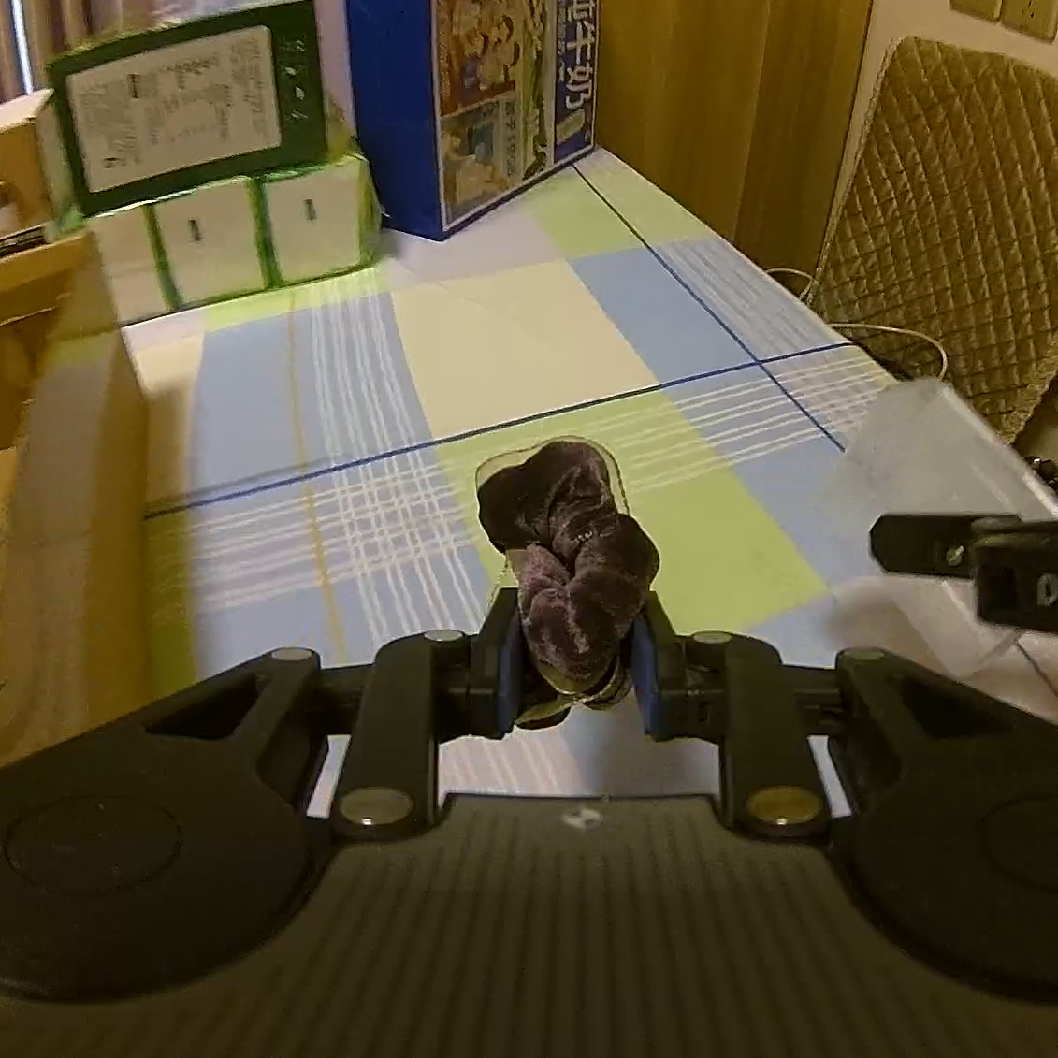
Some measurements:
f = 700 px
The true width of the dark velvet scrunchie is 3.0 cm.
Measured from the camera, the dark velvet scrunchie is 14.7 cm away.
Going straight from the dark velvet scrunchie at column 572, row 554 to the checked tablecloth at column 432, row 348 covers 34.4 cm.
